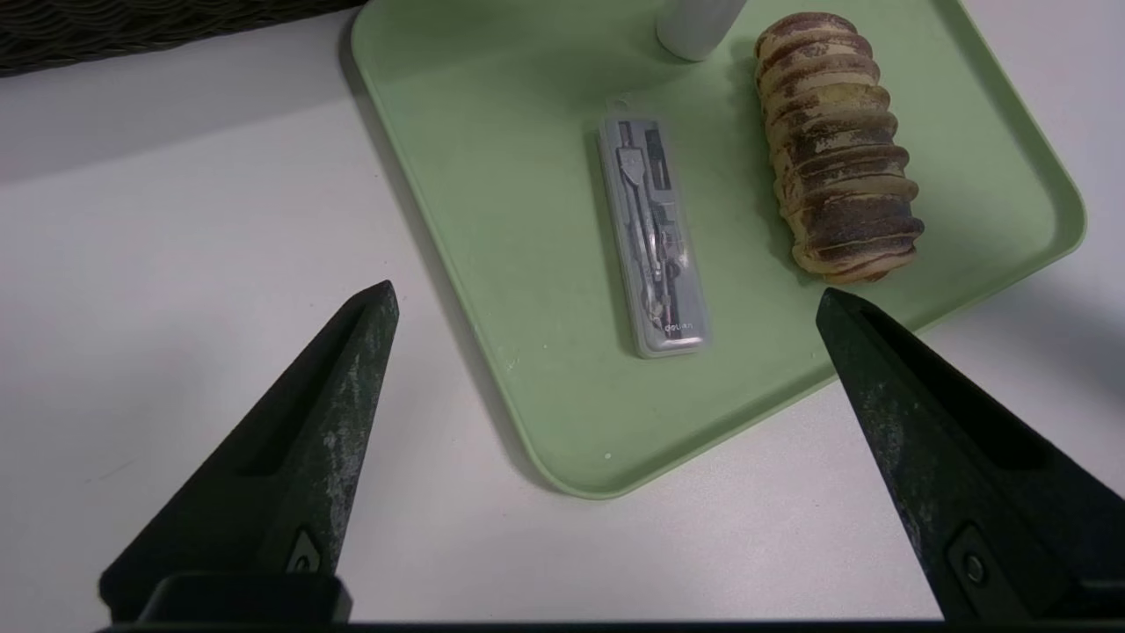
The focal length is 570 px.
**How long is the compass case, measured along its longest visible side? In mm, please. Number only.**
121

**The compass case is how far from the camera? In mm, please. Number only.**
273

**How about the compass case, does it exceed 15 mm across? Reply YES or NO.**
YES

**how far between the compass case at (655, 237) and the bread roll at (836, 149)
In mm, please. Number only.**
101

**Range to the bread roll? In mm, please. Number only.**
278

